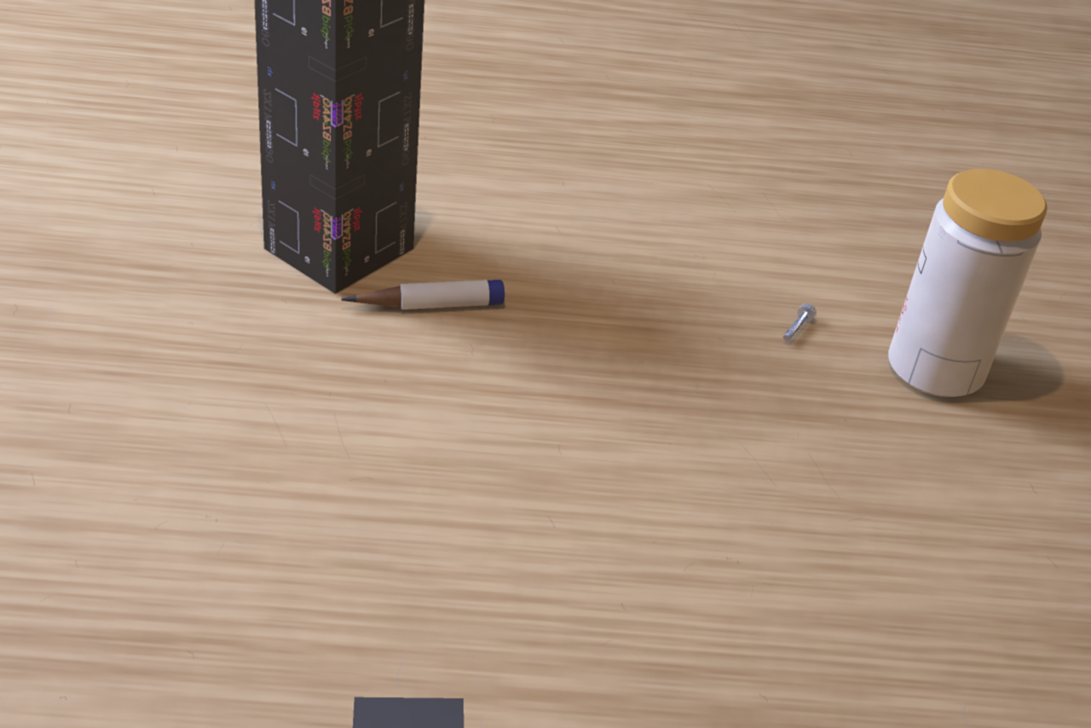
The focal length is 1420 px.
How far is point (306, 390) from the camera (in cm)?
84.6
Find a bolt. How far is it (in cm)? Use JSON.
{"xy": [804, 316], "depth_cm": 93.6}
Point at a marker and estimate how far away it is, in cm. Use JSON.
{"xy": [435, 295], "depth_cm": 90.6}
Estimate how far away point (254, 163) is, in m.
1.03
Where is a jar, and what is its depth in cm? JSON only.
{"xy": [966, 281], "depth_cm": 83.6}
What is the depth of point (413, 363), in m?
0.87
